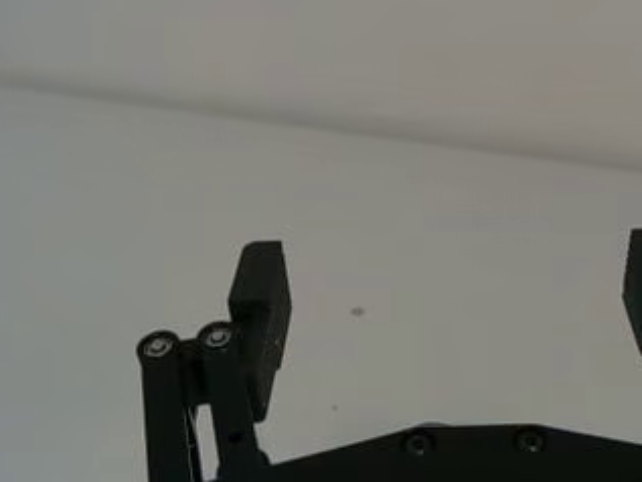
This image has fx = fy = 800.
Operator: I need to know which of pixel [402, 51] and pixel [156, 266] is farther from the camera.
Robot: Pixel [402, 51].
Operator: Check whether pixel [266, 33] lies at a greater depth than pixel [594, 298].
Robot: Yes.
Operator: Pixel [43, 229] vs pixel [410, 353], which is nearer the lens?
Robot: Pixel [410, 353].
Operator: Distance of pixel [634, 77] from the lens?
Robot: Approximately 40.6 cm.
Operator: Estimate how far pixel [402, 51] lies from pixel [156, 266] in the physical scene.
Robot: Approximately 18.2 cm.
